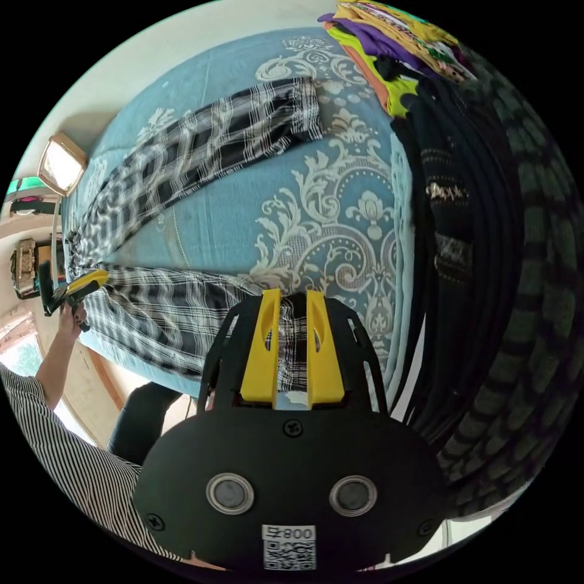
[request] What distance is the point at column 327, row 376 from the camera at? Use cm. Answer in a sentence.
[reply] The range from the camera to the point at column 327, row 376 is 6.6 cm.
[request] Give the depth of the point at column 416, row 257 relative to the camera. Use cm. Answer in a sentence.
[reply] In this image, the depth of the point at column 416, row 257 is roughly 14.2 cm.
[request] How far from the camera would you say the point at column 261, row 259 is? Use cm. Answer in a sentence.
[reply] From the lens, the point at column 261, row 259 is about 21.4 cm away.
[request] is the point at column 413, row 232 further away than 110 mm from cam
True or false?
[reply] True.
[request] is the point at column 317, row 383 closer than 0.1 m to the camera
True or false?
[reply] True.
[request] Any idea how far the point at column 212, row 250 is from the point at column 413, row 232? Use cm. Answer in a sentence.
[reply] Measured in 3D, the distance from the point at column 212, row 250 to the point at column 413, row 232 is 25.4 cm.
